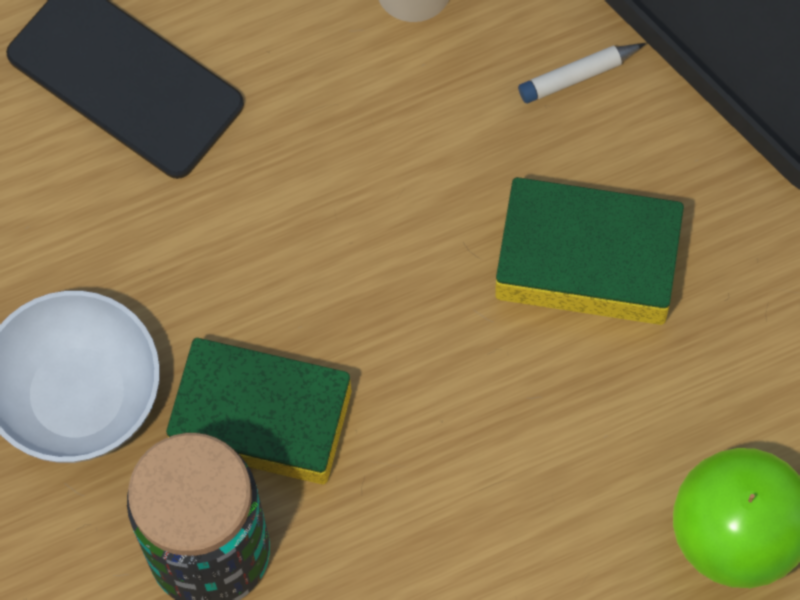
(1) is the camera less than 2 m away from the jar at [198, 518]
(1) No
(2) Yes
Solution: 2
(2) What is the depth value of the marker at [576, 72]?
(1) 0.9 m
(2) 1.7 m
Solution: 2
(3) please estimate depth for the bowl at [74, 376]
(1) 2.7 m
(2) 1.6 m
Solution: 2
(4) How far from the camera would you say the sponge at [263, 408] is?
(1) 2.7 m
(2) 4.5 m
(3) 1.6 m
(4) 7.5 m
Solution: 3
